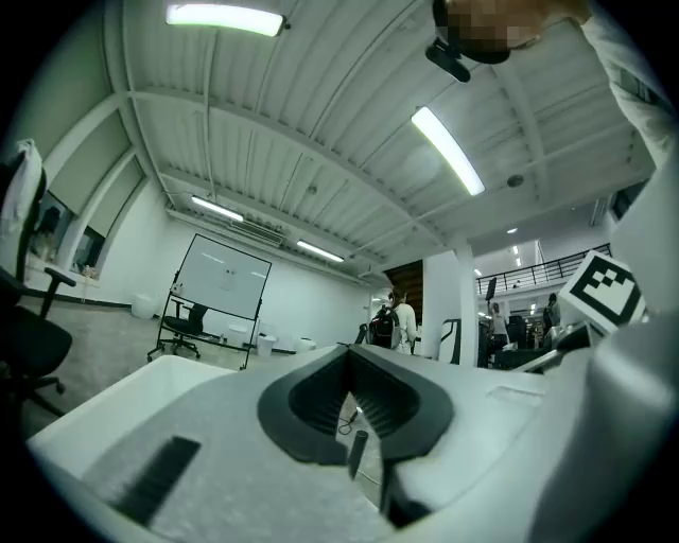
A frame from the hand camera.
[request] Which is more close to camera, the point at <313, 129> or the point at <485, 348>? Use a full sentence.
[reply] The point at <313, 129> and the point at <485, 348> differ in depth, and the closer of them is the point at <313, 129>.
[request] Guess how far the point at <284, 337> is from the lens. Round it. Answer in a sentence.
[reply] The camera's distance to the point at <284, 337> comes out to 3.9m.
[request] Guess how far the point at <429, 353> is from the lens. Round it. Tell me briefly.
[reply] The point at <429, 353> appears at a camera distance of 2.7m.
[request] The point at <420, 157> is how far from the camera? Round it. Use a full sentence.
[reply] From where the picture was taken, the point at <420, 157> is about 1.6m away.
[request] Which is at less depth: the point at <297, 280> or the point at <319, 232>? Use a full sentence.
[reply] Out of the point at <297, 280> and the point at <319, 232>, closest to the camera is the point at <319, 232>.
